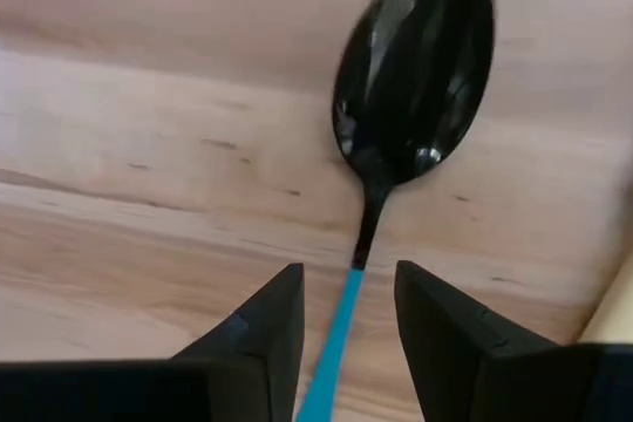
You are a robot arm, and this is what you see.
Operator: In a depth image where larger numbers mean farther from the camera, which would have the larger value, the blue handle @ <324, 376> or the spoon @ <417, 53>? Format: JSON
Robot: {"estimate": "the blue handle"}
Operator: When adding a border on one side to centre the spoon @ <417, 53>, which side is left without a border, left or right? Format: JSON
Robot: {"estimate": "left"}
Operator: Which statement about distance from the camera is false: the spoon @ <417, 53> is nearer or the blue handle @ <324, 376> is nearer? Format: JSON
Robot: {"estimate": "the blue handle is nearer"}
